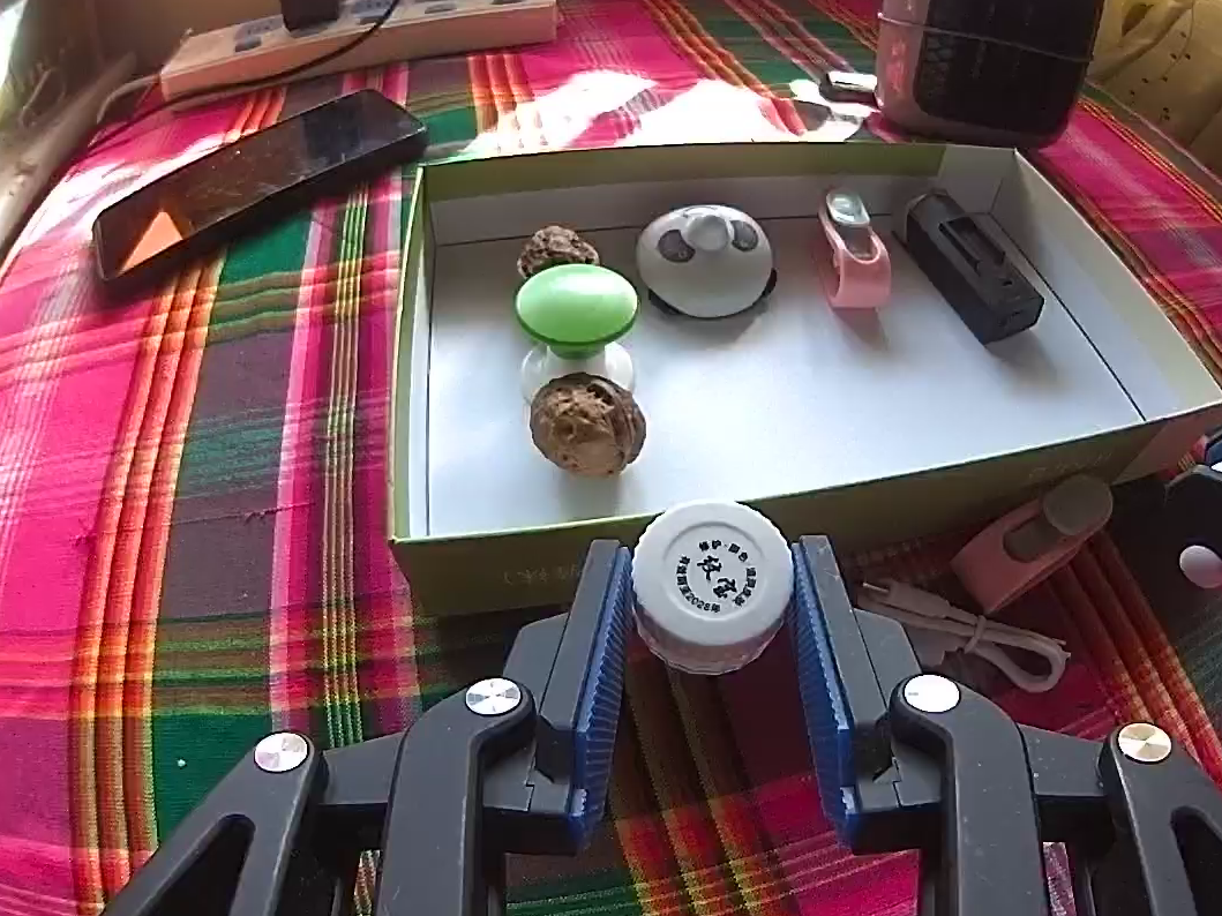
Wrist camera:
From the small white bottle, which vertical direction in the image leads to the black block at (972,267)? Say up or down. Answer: Up
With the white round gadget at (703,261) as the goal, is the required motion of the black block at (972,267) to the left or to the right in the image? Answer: Left
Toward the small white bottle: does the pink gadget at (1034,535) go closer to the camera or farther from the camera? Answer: Closer
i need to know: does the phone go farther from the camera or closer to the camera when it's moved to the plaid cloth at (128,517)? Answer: Closer
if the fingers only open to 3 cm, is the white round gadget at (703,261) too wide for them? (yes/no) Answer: Yes
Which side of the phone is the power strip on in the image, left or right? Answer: Right
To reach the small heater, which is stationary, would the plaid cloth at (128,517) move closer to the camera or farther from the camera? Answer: Farther
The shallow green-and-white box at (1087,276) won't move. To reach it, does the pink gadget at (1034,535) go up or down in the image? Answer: Up
